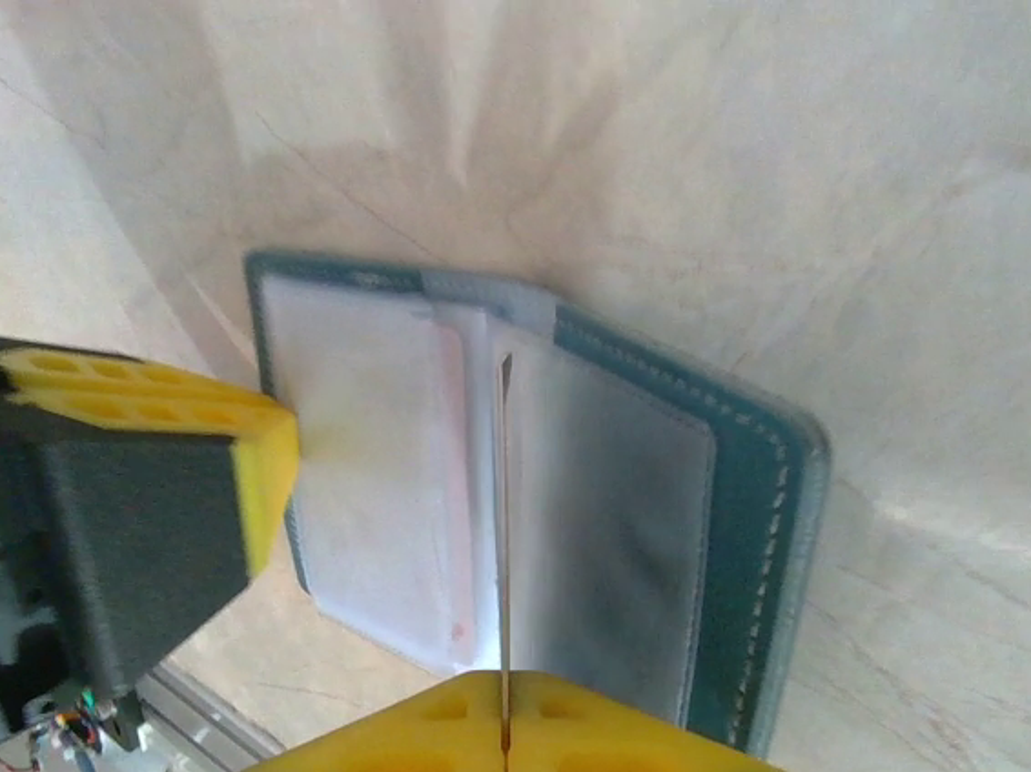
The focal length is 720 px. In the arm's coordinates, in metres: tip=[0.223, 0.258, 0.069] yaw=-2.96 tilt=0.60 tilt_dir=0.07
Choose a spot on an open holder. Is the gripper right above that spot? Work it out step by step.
Open holder: pixel (747, 530)
Going straight down, the gripper lands at: (652, 547)
Offset right in the image ≈ 0.017 m
Offset up in the image ≈ 0.009 m
Image right, in the arm's axes = (cos(yaw), sin(yaw)) = (cos(-2.96), sin(-2.96)) = (-0.984, -0.181)
Image up, in the arm's axes = (-sin(yaw), cos(yaw)) = (0.181, -0.984)
Move = offset right × image right + offset up × image up = 0.017 × (-0.984, -0.181) + 0.009 × (0.181, -0.984) = (-0.015, -0.012) m
Target = tip + move = (0.223, 0.258) + (-0.015, -0.012) = (0.208, 0.246) m
Distance to move = √((-0.015)² + (-0.012)²) = 0.019 m
Lined up (within 0.02 m)? 0.019 < 0.02, so yes
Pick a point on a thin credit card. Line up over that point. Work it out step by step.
Thin credit card: pixel (505, 530)
Going straight down, the gripper lands at: (652, 547)
Offset right in the image ≈ -0.032 m
Offset up in the image ≈ -0.006 m (measured parallel to the ground, though from here the point appears above the landing spot)
Image right, in the arm's axes = (cos(yaw), sin(yaw)) = (cos(-2.96), sin(-2.96)) = (-0.984, -0.181)
Image up, in the arm's axes = (-sin(yaw), cos(yaw)) = (0.181, -0.984)
Move = offset right × image right + offset up × image up = -0.032 × (-0.984, -0.181) + (-0.006) × (0.181, -0.984) = (0.030, 0.012) m
Target = tip + move = (0.223, 0.258) + (0.030, 0.012) = (0.253, 0.270) m
Distance to move = √(0.030² + 0.012²) = 0.032 m
Lined up before moving (within 0.02 m)? 0.032 ≥ 0.02, so no
